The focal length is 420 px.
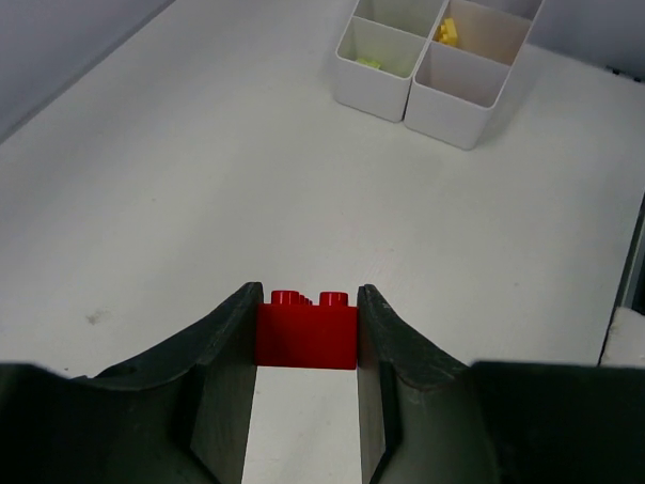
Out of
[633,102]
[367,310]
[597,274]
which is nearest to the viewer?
[367,310]

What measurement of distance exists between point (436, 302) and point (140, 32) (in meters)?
0.56

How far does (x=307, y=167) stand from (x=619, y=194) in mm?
361

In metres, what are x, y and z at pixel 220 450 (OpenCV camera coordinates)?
(-0.022, 0.044, 0.087)

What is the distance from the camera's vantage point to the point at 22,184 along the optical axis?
473 mm

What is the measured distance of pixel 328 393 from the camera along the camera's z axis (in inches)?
14.65

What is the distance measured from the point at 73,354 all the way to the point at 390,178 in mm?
372

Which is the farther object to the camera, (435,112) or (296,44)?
(296,44)

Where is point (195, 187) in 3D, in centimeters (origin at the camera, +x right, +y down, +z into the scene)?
(-14.4, -6.2, 47.4)

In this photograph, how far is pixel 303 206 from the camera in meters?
0.46

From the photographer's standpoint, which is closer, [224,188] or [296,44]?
[224,188]

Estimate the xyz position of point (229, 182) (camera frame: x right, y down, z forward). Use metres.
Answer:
(-0.107, -0.068, 0.478)

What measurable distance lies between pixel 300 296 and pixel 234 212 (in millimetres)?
341

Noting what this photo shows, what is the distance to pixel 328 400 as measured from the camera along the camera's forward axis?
0.37 m

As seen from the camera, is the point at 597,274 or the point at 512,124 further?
the point at 512,124

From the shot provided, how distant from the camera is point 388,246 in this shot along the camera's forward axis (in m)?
0.44

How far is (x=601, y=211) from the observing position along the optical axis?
465 mm

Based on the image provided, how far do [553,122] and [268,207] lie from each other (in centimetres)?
37.6

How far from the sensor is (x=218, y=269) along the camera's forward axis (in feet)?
1.40

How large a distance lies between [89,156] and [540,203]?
528mm

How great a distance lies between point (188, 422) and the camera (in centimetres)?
6.7

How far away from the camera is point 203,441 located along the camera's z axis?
0.07 m

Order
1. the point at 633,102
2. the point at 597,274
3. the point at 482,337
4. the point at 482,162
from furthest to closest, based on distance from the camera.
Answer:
the point at 633,102 > the point at 482,162 > the point at 597,274 > the point at 482,337
